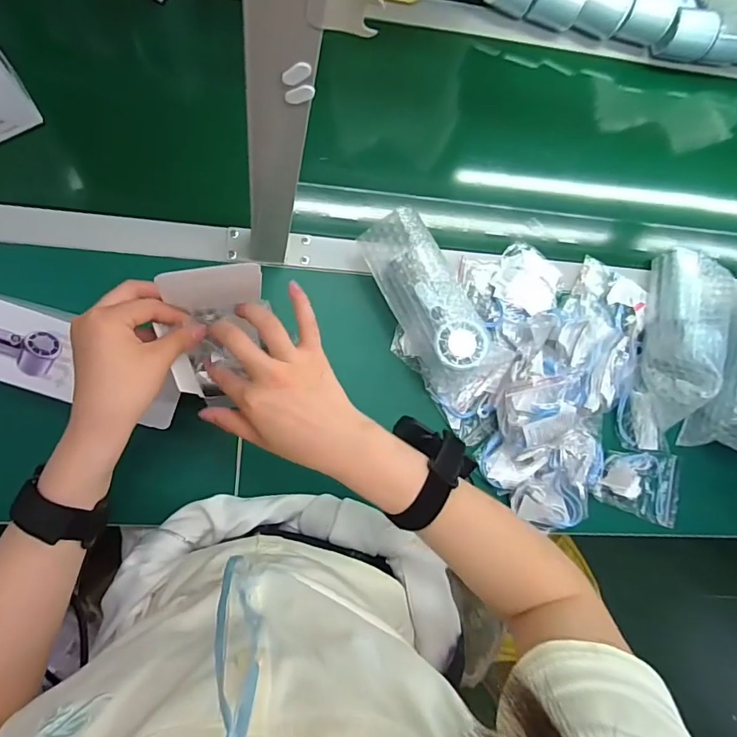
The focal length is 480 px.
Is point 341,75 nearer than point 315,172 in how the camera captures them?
Yes

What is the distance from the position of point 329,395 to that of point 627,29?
0.681 metres

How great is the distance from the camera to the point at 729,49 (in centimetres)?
67.3

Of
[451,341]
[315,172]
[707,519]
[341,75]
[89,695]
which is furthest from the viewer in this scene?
[315,172]

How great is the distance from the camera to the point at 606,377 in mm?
604

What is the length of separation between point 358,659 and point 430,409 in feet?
1.155

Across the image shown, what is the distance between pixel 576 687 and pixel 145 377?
12.12 inches

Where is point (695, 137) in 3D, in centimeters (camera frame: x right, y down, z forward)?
(55.5, -39.8, 86.6)

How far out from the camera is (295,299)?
1.136 feet

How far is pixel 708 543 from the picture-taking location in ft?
4.897

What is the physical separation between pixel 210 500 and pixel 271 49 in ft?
1.239

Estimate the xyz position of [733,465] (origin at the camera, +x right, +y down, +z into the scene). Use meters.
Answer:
(0.489, 0.131, 0.697)

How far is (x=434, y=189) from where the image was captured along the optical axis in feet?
3.262

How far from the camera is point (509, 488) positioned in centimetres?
57.2

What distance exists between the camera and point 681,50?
672 mm

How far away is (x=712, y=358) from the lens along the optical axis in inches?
22.88

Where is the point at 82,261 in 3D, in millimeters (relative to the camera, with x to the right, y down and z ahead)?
(-405, -152, 638)

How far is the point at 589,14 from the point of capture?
642mm

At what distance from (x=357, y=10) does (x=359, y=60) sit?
25.92 inches

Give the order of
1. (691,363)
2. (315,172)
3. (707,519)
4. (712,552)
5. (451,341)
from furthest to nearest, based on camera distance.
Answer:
(712,552), (315,172), (707,519), (691,363), (451,341)

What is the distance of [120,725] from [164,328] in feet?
0.772

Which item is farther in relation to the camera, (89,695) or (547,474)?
(547,474)

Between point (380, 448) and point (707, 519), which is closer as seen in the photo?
point (380, 448)
